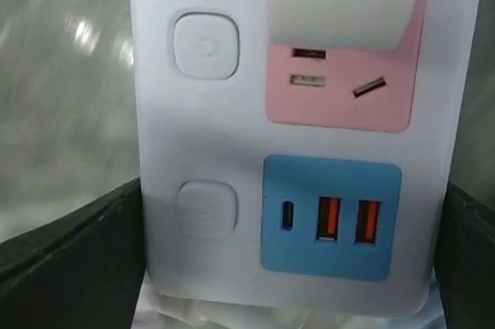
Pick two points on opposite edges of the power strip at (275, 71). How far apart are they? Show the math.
Physical size ≈ 7.6 cm
Edges: (136, 71), (466, 71)
Apparent size = 466 − 136 = 330 px
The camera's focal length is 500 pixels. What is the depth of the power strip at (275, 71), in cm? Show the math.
Depth = focal length × physical size / apparent size = 500 × 7.6 / 330 = 11.5 cm
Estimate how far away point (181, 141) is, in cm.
12.1
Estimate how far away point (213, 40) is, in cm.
11.2
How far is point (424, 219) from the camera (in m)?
0.123
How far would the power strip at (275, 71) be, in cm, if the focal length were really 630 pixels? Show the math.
Depth = focal length × physical size / apparent size = 630 × 7.6 / 330 = 14.5 cm
